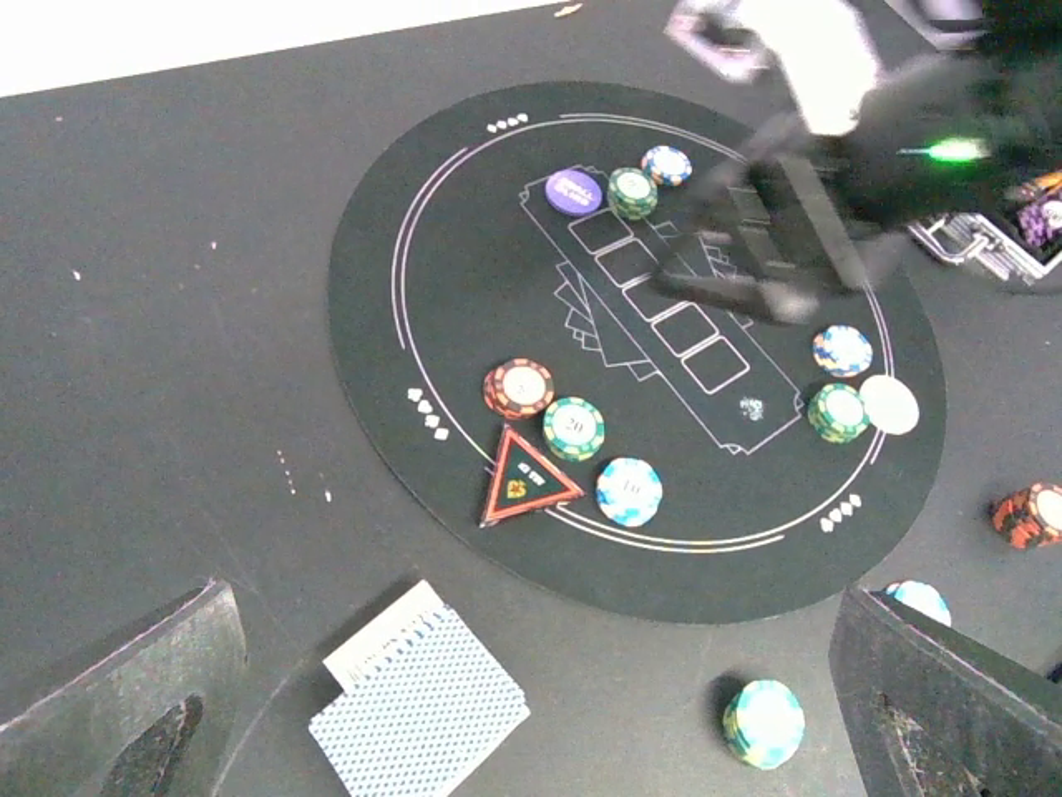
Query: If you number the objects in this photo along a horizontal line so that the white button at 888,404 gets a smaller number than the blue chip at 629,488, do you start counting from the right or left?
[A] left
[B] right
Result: [B] right
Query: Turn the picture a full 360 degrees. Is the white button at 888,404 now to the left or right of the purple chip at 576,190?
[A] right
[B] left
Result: [A] right
